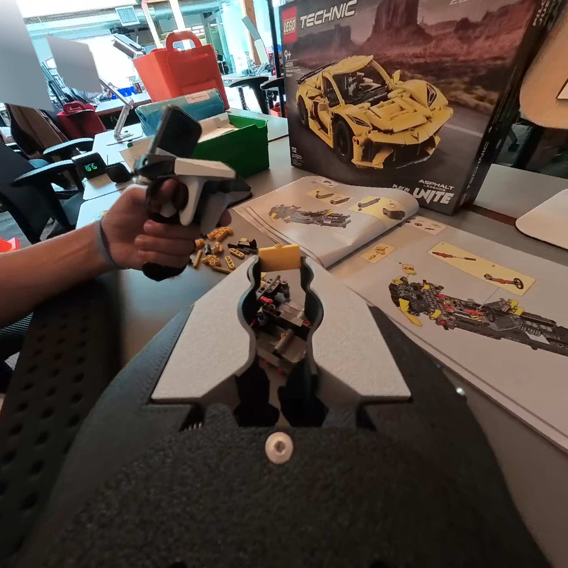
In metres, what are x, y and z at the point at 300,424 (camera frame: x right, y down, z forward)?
(0.013, 0.110, 0.187)

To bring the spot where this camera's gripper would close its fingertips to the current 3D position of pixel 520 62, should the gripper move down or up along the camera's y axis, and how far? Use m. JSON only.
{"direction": "up", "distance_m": 0.209}

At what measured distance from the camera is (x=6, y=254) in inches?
11.65

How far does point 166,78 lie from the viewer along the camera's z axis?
1.09m

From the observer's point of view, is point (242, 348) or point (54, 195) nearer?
point (242, 348)

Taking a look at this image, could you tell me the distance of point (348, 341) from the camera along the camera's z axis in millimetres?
79

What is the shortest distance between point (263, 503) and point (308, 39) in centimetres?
56.7

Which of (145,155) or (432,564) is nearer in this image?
(432,564)

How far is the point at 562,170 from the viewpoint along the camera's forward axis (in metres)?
1.65

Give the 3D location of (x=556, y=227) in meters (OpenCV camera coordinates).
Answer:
(0.341, -0.071, 0.298)

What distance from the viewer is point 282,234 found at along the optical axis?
14.64 inches

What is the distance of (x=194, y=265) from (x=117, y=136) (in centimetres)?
124.3

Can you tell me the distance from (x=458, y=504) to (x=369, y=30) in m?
0.48

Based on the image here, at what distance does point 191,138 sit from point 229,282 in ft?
0.92

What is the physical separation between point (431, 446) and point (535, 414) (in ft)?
0.64

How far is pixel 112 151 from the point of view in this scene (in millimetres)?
1038

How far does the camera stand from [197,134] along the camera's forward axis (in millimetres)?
303

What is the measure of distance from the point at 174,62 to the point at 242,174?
951 mm

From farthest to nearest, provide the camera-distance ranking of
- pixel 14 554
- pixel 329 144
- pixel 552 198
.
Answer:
pixel 329 144 > pixel 552 198 > pixel 14 554

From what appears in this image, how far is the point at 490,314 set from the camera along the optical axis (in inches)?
9.03

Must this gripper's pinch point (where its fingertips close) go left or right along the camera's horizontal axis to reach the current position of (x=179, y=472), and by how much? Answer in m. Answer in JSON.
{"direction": "left", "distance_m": 0.019}

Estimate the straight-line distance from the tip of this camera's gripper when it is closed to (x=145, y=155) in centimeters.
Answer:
19.3

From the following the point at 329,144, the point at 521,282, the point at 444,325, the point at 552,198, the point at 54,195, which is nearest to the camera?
the point at 444,325

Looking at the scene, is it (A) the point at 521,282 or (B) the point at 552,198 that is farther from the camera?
(B) the point at 552,198

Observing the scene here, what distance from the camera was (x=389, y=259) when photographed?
0.982 ft

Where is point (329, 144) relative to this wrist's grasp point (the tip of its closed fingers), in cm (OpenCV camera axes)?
(8.9, -25.4, 30.9)

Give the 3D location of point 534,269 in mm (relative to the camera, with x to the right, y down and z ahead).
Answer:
(272, -16, 259)
